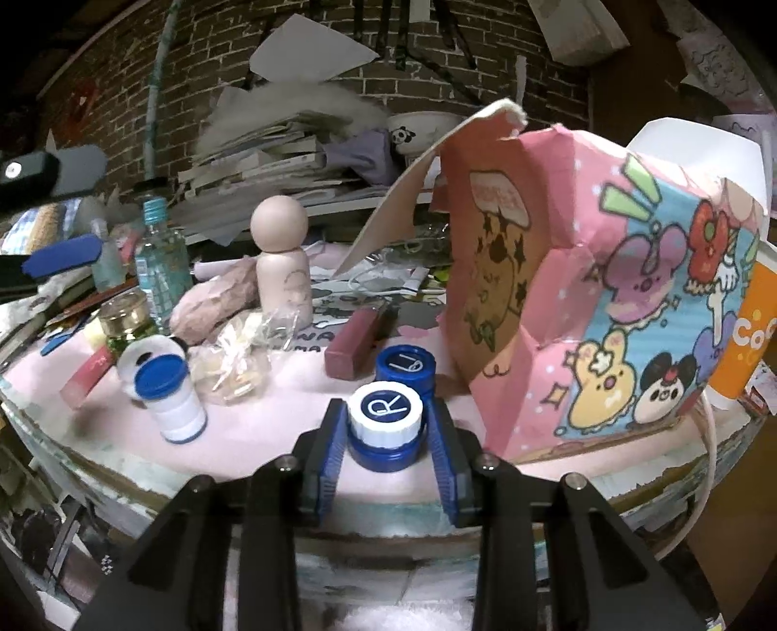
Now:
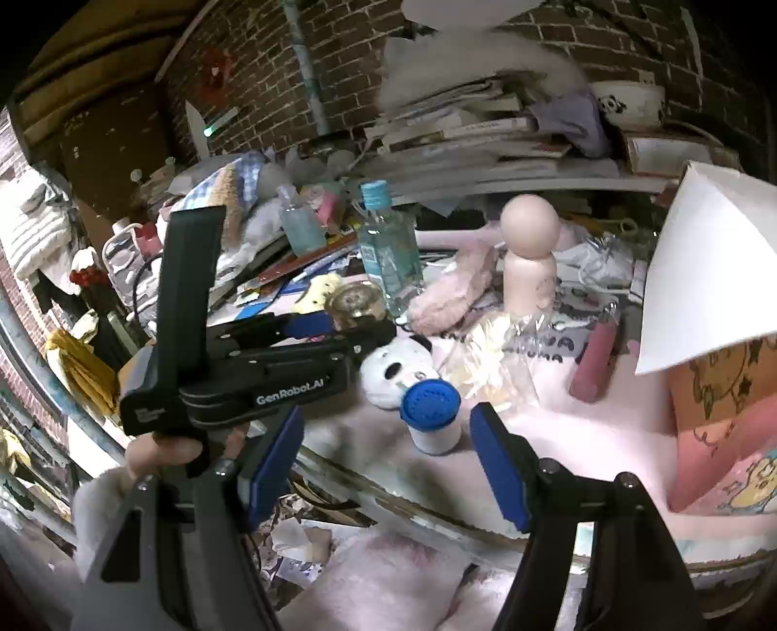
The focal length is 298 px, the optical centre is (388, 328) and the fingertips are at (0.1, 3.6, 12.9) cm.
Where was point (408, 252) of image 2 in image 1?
[180, 272]
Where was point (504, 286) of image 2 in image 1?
[259, 289]
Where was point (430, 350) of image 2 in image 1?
[185, 349]
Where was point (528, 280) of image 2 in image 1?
[276, 274]
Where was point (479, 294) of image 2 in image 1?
[241, 304]
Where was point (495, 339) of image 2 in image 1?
[245, 334]
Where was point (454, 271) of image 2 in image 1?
[214, 281]
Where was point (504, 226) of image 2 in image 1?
[252, 225]
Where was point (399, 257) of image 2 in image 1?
[172, 277]
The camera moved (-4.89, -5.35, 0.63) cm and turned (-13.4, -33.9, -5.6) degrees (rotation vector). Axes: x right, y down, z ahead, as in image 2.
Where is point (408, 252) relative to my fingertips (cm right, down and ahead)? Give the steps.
Same point in image 1: (180, 272)
Lens distortion: too large to triangulate
Estimated depth ≈ 24.8 cm
Right of the camera ≈ 1.7 cm
Down from the camera ≈ -6.5 cm
Offset = (right, down, depth) − fingertips = (1.7, -6.5, 24.8) − (0.1, 3.6, 12.9) = (1.6, -10.1, 11.9) cm
Would closing now pinch that exact spot? no
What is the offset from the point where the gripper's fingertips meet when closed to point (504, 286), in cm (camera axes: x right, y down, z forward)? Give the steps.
Same point in image 1: (259, 289)
Lens distortion: small
Corrected for the turn = (259, 289) rotated by (13.4, 33.9, 5.6) degrees = (450, 214)
Disparity in y = 214 − 286 = -72 px
Pixels from centre = 214 − 328 = -114 px
Depth = (focal length × move down − pixels from centre × move ahead) / disparity = (298 × (-5.35) − (-114) × 0.63) / (-72) = (-1594.3 − (-71.82)) / (-72) = -1522.48 / (-72) = 21.1 cm
Right of the camera ≈ 8.8 cm
Down from the camera ≈ -3.2 cm
Offset = (right, down, depth) − fingertips = (8.8, -3.2, 21.1) − (0.1, 3.6, 12.9) = (8.7, -6.8, 8.2) cm
Would closing now pinch that exact spot? no
